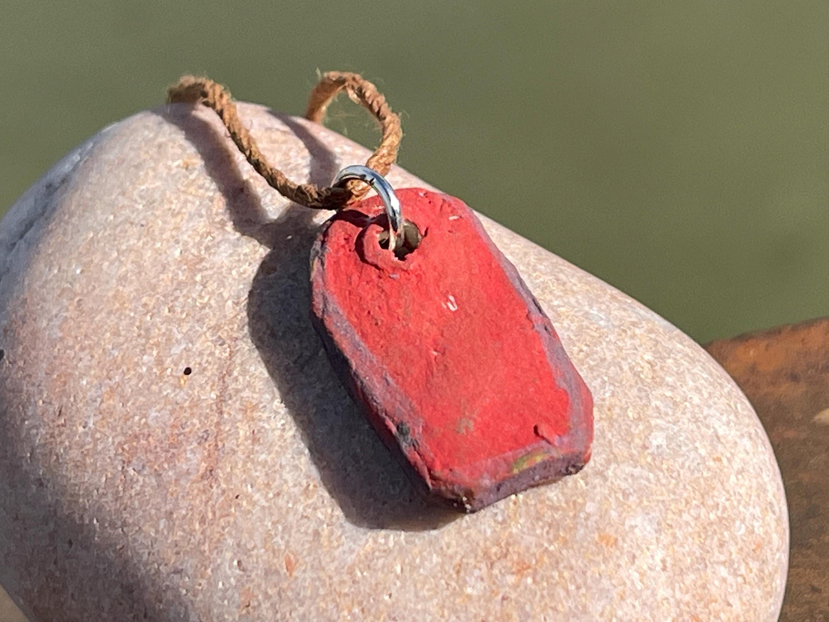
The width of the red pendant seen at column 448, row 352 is 1.6 cm.
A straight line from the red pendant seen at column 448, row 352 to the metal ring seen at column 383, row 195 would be 1.3 cm long.
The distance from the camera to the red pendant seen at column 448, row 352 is 9.3 cm.
